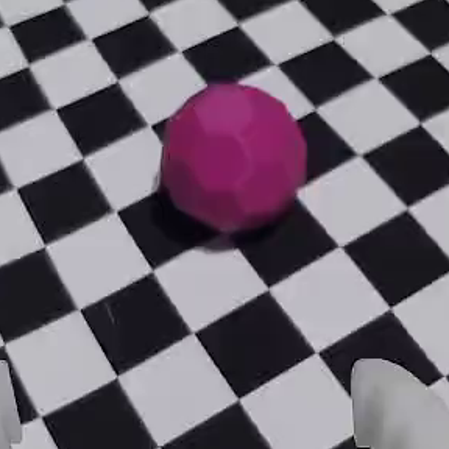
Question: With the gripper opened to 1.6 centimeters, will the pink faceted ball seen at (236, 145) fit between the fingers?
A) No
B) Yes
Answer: A) No

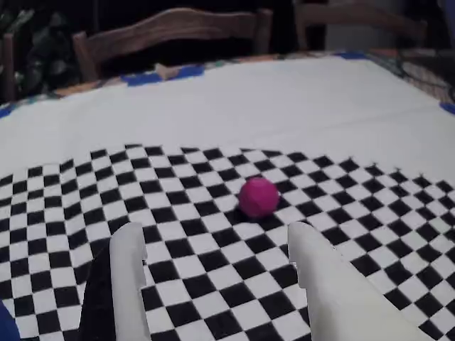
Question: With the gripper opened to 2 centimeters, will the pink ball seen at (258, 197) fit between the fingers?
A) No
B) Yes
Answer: A) No

